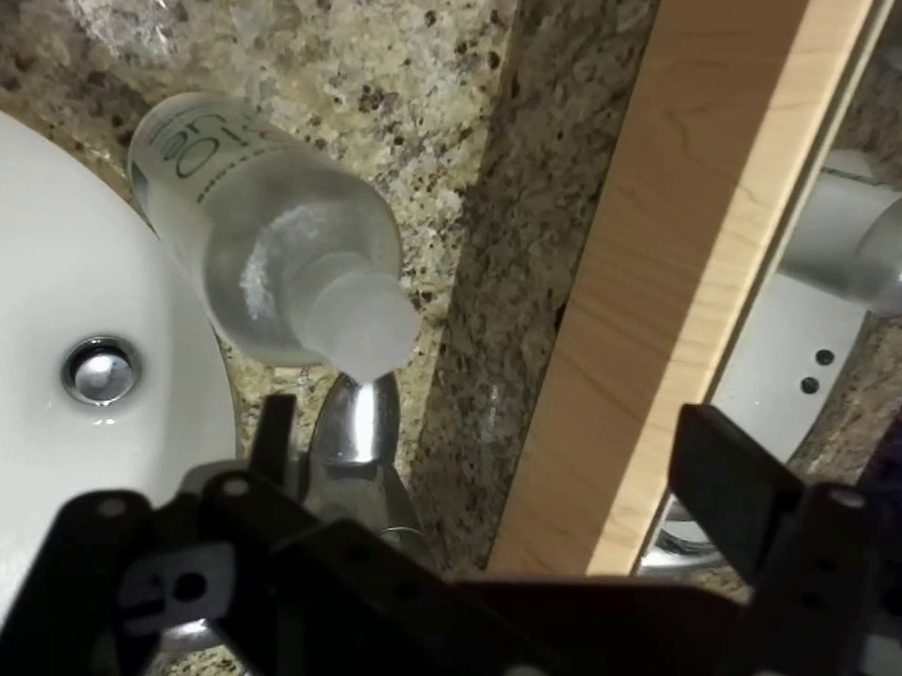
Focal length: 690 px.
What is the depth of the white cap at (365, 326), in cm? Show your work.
Real size ≈ 2.6 cm
Edges: (322, 287), (404, 362)
Size in the image = sqrt((404 - 322)^2 + (362 - 287)^2) = 111 px
Depth = focal length * real size / size in the image = 690 * 2.6 / 111 = 16.2 cm
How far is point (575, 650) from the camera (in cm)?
8.4
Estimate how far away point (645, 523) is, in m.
0.285
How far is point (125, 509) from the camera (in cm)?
10.7
